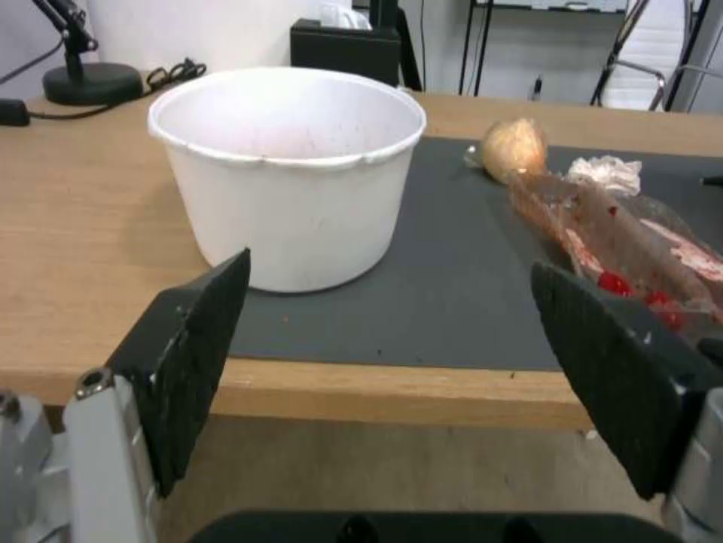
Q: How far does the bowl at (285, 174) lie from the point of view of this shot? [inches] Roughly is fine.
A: 9
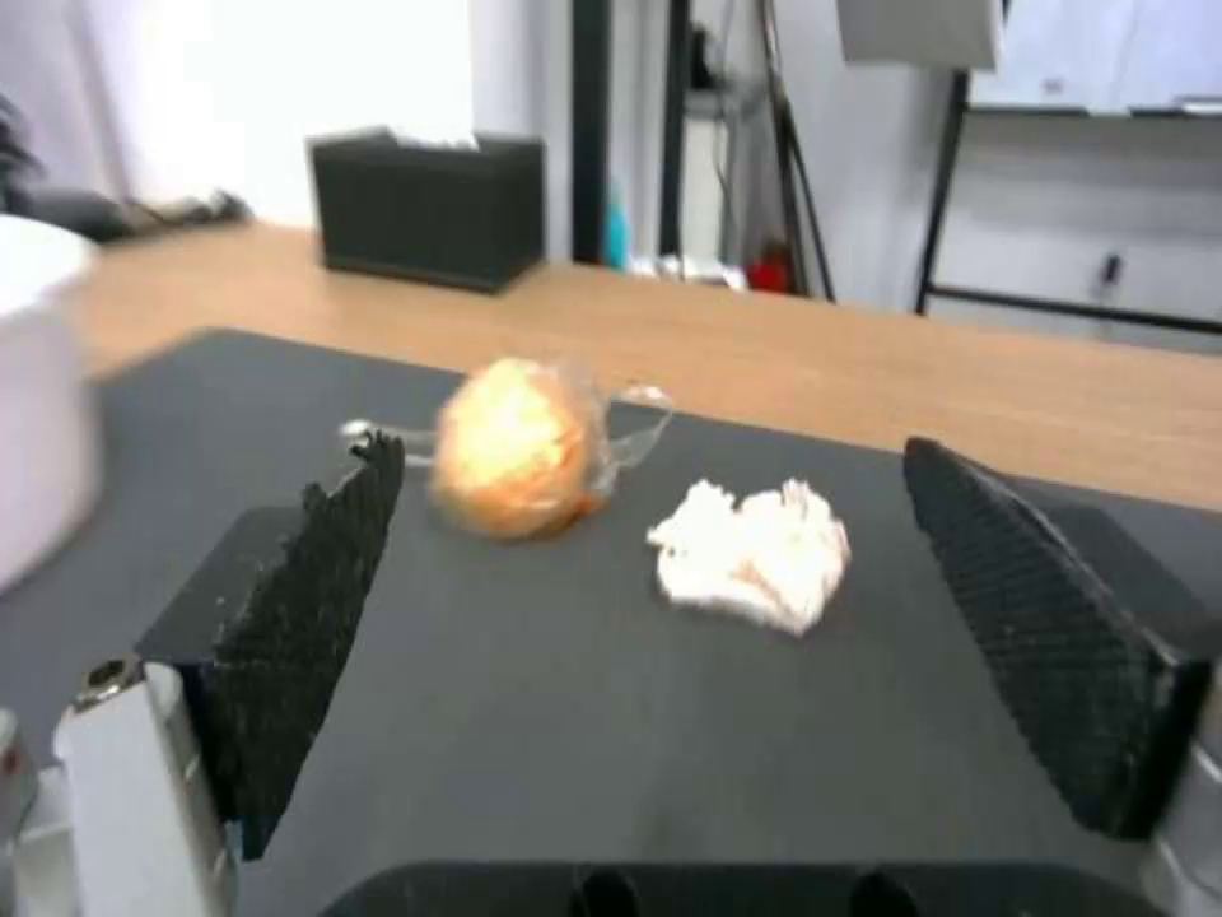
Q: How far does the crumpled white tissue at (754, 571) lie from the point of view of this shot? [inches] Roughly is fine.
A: 10
